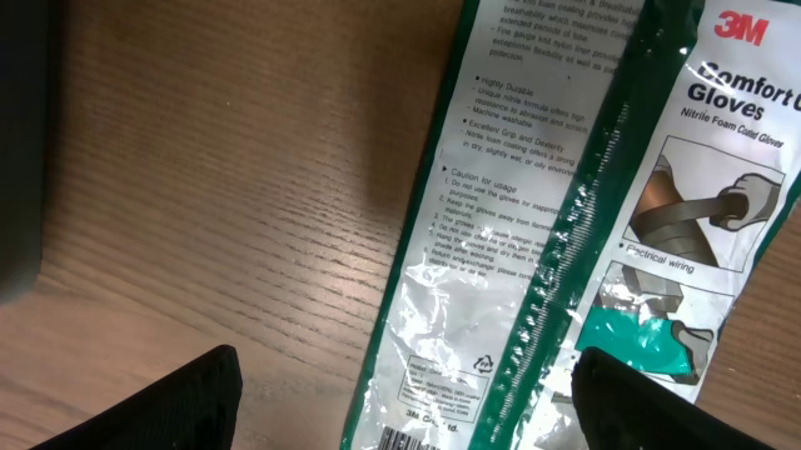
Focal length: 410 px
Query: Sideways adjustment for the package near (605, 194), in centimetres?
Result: 7.2 centimetres to the right
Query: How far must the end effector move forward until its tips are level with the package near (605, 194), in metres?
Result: about 0.063 metres
